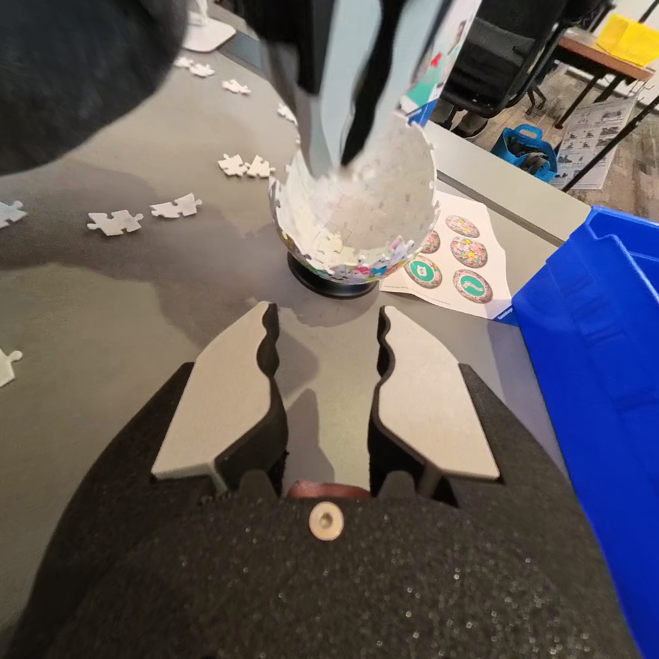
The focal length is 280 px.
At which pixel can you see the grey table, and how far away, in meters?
(107, 321), 0.193 meters

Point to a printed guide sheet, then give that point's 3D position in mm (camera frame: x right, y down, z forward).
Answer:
[460,256], at (148, -83, 313)

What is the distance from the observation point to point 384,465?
2.92 inches

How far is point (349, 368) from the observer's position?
0.21m

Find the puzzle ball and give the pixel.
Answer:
[360, 217]

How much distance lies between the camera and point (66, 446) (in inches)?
5.98

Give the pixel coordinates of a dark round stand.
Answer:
(332,283)

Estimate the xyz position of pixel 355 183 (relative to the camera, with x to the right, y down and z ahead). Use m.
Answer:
(0.024, -0.135, 0.256)

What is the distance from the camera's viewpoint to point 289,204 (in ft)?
0.71

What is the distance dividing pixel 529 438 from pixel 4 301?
11.57 inches

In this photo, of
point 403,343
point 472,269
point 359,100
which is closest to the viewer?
point 403,343

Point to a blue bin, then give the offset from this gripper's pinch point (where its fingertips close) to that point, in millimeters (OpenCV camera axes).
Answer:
(588, 356), offset (189, 30, 58)

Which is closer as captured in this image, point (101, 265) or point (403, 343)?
point (403, 343)

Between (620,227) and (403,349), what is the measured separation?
259mm

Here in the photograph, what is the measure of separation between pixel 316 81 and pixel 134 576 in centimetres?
16.4

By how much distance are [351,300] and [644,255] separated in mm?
257

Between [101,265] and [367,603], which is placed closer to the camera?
[367,603]

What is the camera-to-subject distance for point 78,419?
160 mm

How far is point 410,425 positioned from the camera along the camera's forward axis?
0.07 metres

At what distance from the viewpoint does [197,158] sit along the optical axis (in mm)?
309

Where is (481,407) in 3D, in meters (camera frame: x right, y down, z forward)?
(0.042, 0.021, 0.076)

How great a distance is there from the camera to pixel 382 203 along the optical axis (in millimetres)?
253
